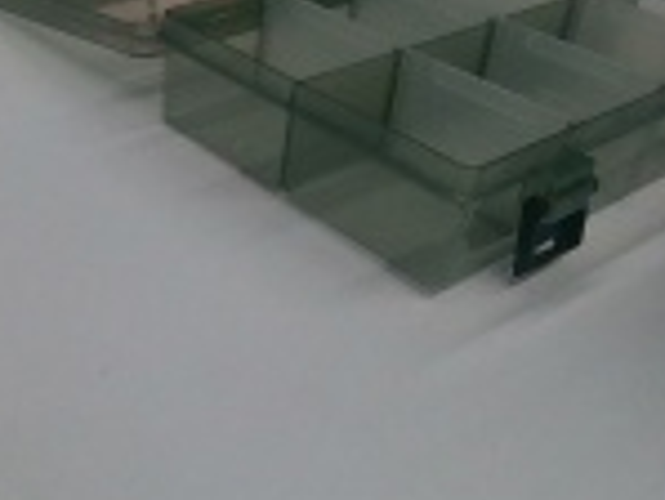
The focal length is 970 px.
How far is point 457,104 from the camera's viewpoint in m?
0.320

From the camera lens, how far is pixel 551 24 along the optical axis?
385mm

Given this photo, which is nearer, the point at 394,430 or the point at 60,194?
the point at 394,430

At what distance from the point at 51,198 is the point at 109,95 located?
3.02 inches

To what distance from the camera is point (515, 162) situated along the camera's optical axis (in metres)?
0.279

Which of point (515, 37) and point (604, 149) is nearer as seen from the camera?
point (604, 149)

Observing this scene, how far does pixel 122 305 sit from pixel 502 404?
10.3 centimetres

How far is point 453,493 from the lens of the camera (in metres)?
0.231

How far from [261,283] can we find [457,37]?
0.119 meters

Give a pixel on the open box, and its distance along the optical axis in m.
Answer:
(461, 78), 0.318 m

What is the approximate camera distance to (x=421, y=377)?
0.263 metres

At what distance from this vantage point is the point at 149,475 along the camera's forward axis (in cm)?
21.7

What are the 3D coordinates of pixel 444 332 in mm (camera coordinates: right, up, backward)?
(29, -23, -280)

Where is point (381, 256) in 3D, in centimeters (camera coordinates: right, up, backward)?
(1.3, -0.2, -30.4)

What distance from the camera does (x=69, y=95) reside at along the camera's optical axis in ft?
1.196

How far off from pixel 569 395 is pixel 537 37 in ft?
0.455

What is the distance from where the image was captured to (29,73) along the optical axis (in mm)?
376

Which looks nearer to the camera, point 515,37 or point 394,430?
point 394,430
